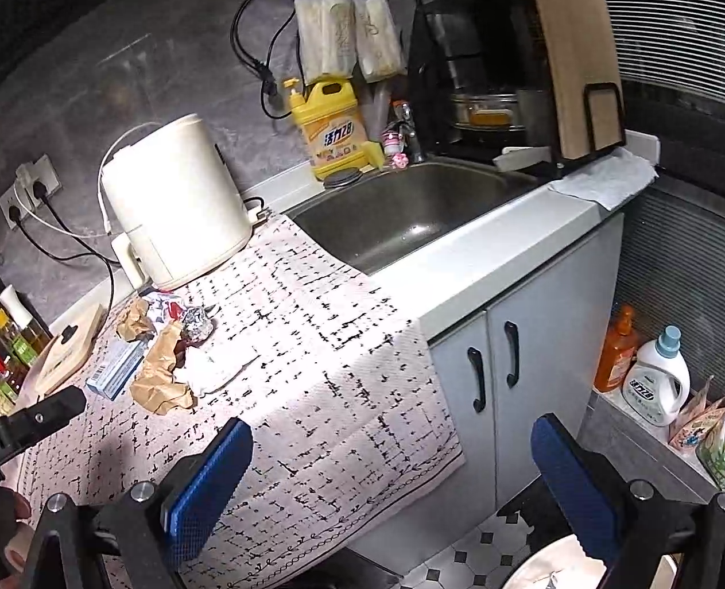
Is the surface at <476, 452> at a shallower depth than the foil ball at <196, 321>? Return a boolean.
false
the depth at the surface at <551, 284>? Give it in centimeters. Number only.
41.8
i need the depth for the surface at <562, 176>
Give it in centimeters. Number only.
44.0
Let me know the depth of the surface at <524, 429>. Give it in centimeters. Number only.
59.4
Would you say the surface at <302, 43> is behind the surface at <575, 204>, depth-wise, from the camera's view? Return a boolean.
true
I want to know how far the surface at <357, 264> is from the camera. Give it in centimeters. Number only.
72.4
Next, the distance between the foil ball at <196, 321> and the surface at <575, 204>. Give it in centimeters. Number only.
49.2
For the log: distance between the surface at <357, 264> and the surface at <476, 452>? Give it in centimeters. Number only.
43.0
